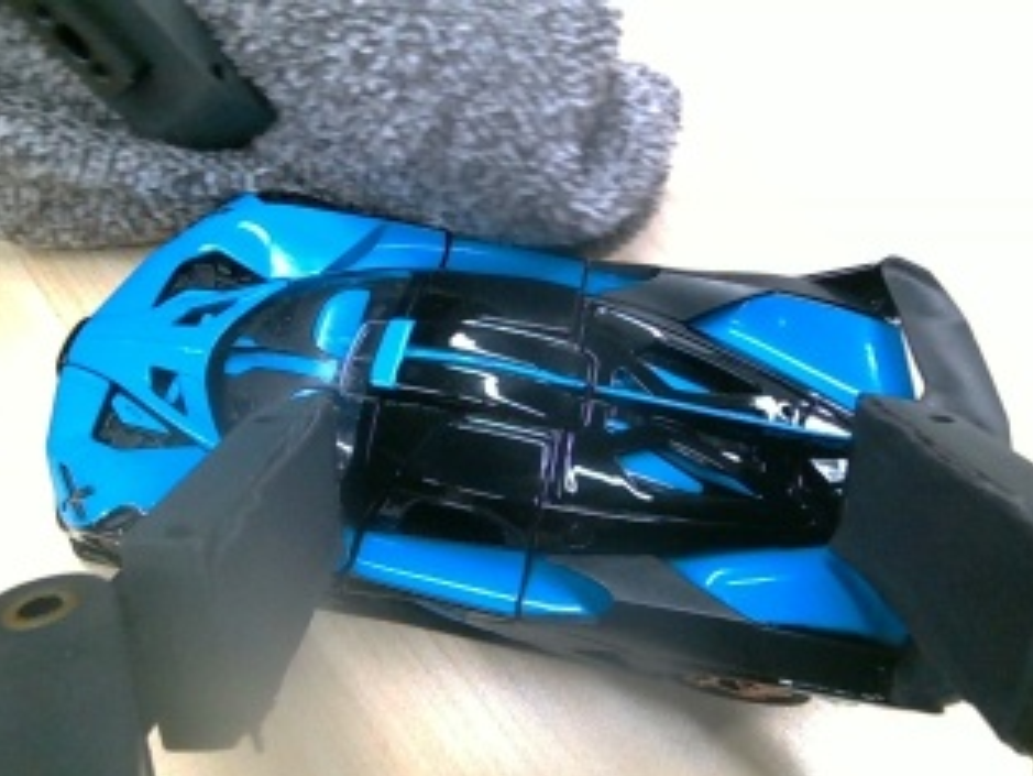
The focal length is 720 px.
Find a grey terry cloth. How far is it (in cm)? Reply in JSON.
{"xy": [473, 123], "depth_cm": 11.7}
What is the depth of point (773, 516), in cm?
8.7
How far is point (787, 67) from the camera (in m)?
0.19
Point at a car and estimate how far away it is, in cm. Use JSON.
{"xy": [599, 404], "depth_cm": 9.1}
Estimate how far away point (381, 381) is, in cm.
9.2
